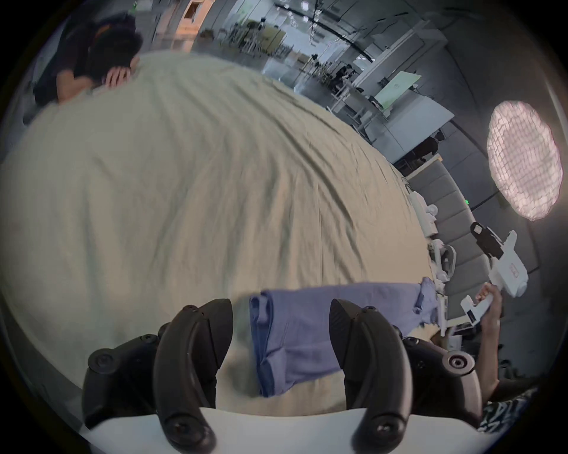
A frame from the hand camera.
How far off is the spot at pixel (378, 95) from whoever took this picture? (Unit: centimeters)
295.6
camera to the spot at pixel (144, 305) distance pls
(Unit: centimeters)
11.1
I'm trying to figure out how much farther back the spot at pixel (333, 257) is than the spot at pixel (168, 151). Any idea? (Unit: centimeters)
7.4
